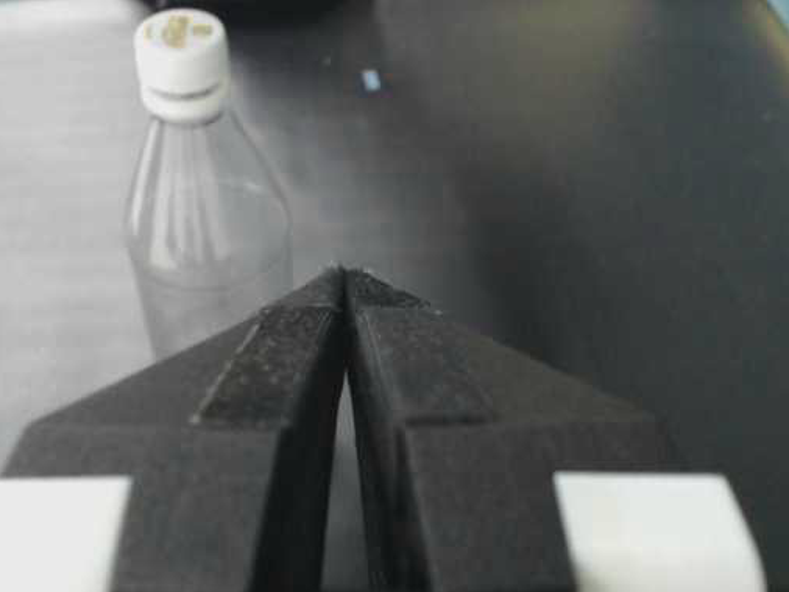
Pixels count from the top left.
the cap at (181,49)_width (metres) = 0.031
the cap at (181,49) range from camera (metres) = 0.338
